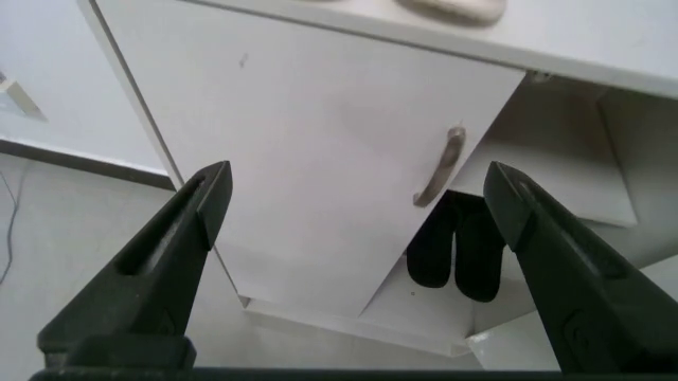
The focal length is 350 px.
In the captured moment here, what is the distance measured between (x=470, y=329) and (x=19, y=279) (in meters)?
0.968

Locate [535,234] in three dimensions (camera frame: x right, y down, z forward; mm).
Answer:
(54, 12, 94)

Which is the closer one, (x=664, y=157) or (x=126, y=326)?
(x=126, y=326)

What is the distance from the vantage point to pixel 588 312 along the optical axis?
0.073 m

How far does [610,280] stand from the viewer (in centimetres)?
7.3

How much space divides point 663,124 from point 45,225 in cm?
115.2

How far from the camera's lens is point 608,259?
0.077 meters

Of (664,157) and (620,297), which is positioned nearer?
(620,297)

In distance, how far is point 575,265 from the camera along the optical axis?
3.06 inches

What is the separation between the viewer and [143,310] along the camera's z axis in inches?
2.66

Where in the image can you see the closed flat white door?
[307, 159]

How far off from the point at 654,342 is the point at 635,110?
0.479 metres

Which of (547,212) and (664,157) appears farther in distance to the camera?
(664,157)

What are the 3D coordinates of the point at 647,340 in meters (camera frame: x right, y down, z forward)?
(0.055, 0.027, 0.061)

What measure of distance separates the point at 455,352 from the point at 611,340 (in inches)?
30.80

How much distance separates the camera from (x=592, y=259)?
0.081 meters

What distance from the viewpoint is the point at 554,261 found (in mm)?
85

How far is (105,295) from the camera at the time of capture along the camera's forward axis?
69mm
